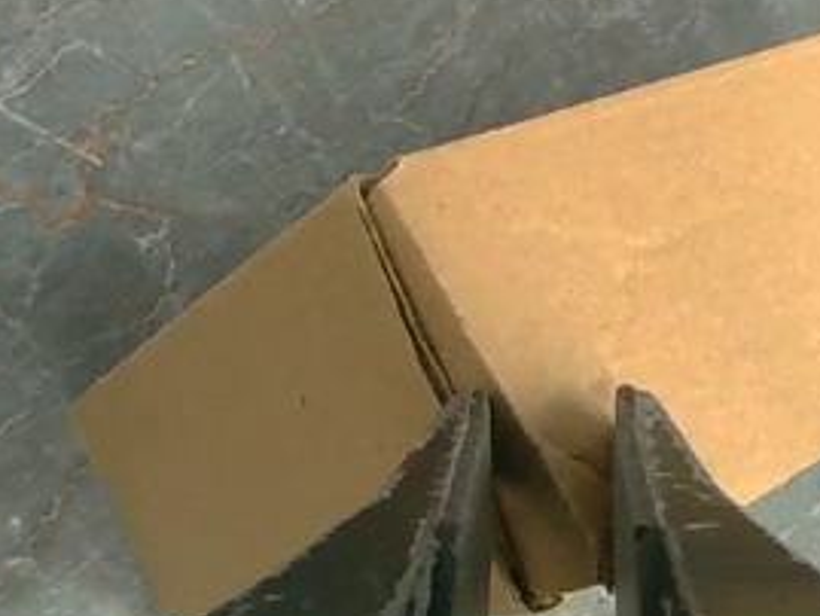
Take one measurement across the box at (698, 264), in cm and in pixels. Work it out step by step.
Actual size ~ 6.1 cm
Endpoints: (619, 96), (797, 471)
Apparent size = sqrt((797 - 619)**2 + (471 - 96)**2) = 415 px
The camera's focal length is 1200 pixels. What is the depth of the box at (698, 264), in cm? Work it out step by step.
Distance = focal length * actual size / apparent size = 1200 * 6.1 / 415 = 17.6 cm
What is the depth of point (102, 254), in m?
0.307
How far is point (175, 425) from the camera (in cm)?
24.2
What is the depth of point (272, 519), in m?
0.220
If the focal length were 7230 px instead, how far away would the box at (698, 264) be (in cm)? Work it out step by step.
Distance = focal length * actual size / apparent size = 7230 * 6.1 / 415 = 106.3 cm
